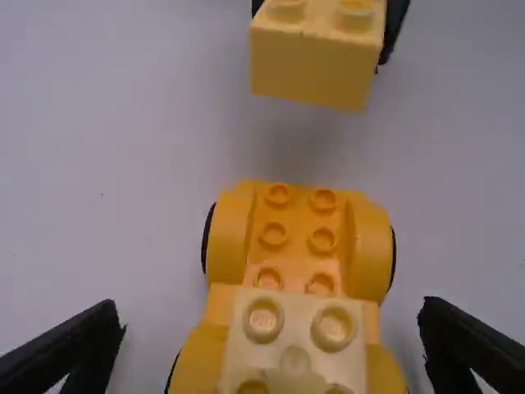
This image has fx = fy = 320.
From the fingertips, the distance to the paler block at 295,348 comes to 2 cm.
